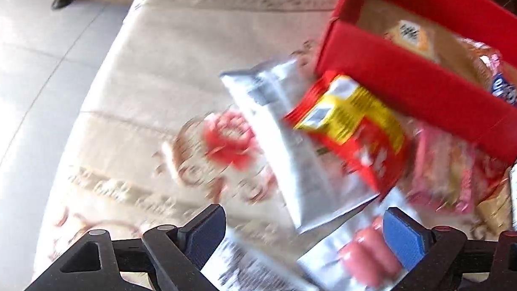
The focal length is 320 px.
The silver packet near (x=282, y=142) lies, in relation to the wrapped bun, on the left side of it in the image.
The floral cloth near (x=206, y=31), compared to the red-and-yellow packet near (x=350, y=129), appears on the left side in the image.
The way the red-and-yellow packet near (x=350, y=129) must go, vertically in the frame, to land at the wrapped bun is up.
From the camera's view, relative to the floral cloth near (x=206, y=31), the red box near (x=434, y=82) is on the right.
The vertical direction in the picture that takes the red box near (x=434, y=82) to the red-and-yellow packet near (x=350, y=129) is down.
In this photo, the way the sausage pack must go, left or right, to reach the floral cloth near (x=206, y=31) is left.
